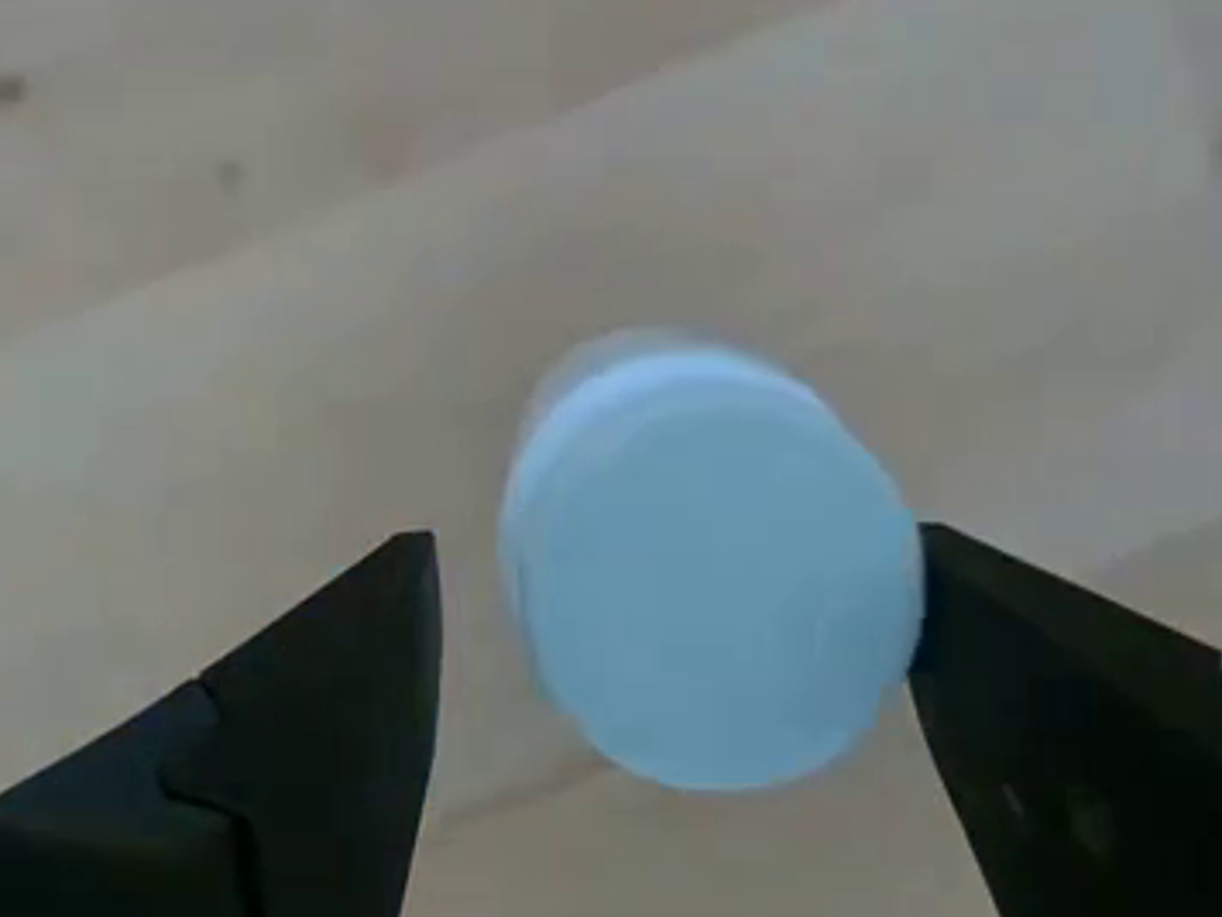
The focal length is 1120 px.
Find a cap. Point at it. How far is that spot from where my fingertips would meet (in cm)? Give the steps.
Where the fingertips would meet: at (661, 563), depth ≈ 11.0 cm
Cap: at (677, 558), depth ≈ 9.6 cm
Ahead = object depth − fingertip depth = 9.6 − 11.0 = -1.4 cm
Right of the fingertips ≈ 0.0 cm
Down from the fingertips ≈ -0.3 cm
Distance = √(ahead² + right² + down²) = √((-1.4)² + 0.0² + (-0.3)²) = 1.4 cm
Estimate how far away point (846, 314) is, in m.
0.169
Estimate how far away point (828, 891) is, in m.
0.178
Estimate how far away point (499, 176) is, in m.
0.166
